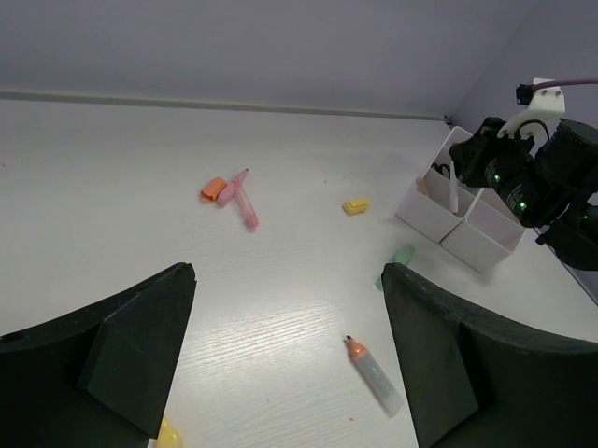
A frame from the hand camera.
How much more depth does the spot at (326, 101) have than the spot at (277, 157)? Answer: Close to 0.161 m.
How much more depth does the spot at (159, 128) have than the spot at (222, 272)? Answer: Close to 0.119 m.
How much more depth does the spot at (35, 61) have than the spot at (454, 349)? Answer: Close to 0.459 m.
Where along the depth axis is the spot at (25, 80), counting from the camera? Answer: Its depth is about 0.554 m.
